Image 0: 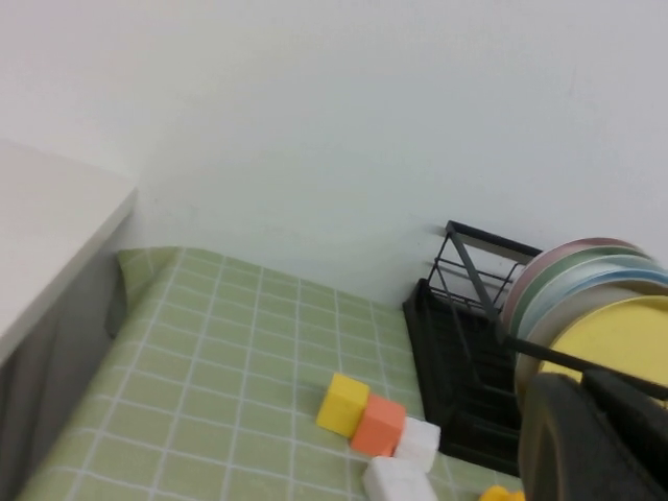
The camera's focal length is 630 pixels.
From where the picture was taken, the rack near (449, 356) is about 70.8 cm away.
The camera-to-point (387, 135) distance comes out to 75.3 cm.
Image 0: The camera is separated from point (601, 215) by 80.8 cm.
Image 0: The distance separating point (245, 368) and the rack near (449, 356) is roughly 24.1 cm.
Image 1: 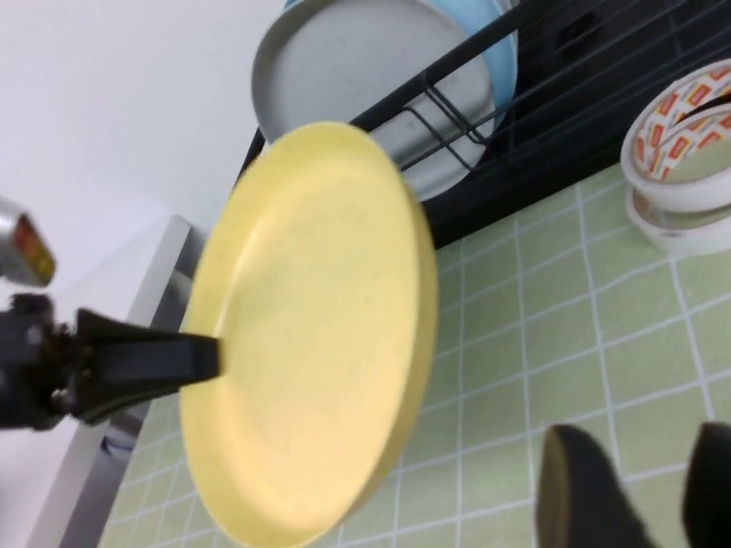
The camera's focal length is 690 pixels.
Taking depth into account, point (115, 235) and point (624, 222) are 80.4 cm apart.
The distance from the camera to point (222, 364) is 42.0 cm.
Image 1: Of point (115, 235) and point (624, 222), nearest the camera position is point (624, 222).
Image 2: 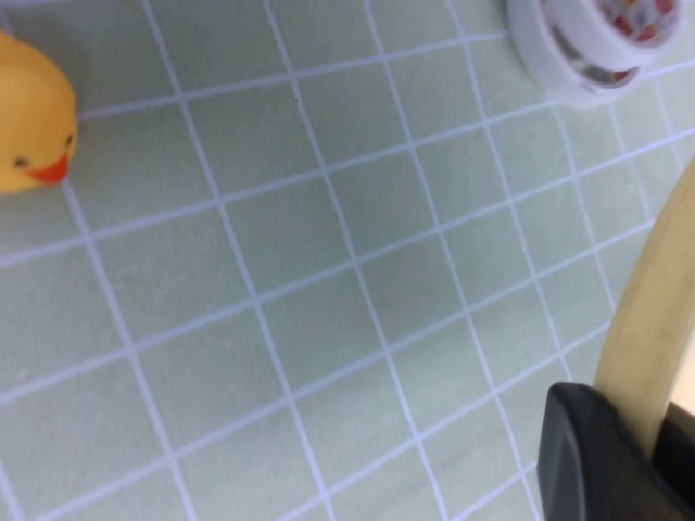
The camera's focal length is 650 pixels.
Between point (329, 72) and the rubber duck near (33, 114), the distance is 12.9 cm.
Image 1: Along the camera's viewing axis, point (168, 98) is 82.7 cm out.
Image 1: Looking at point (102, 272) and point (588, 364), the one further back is point (102, 272).
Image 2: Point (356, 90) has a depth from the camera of 29.1 cm.
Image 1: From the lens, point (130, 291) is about 94.5 cm away.
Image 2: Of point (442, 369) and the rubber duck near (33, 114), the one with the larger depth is point (442, 369).
